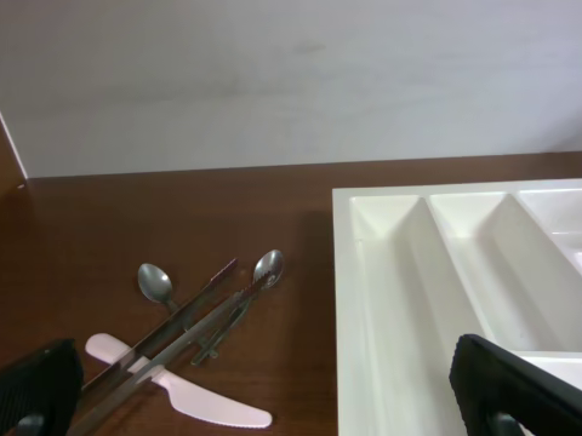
Question: How far past the fingertips, in the pointing direction, is the pale pink plastic knife seen at (197, 401)? Use a full sentence.
Answer: The axial distance from the jaws to the pale pink plastic knife seen at (197, 401) is 11.8cm.

Question: Find the left/right offset of the pale pink plastic knife seen at (197, 401) relative to the tips of the gripper. Use a full sentence.
Answer: Lining my fingers up with the pale pink plastic knife seen at (197, 401) takes a sideways move of 5.0cm to the left.

